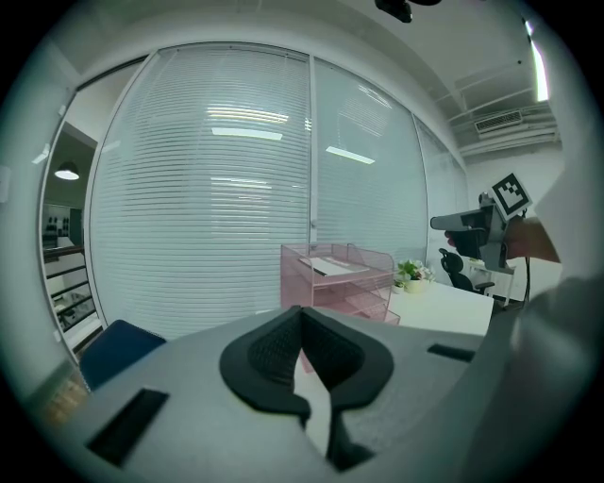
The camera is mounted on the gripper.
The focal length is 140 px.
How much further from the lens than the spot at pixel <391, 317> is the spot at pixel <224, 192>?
134 millimeters
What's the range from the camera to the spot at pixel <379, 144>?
799 millimeters
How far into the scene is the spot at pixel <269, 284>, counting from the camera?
592 millimeters
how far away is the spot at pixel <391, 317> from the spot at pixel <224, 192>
758 millimeters
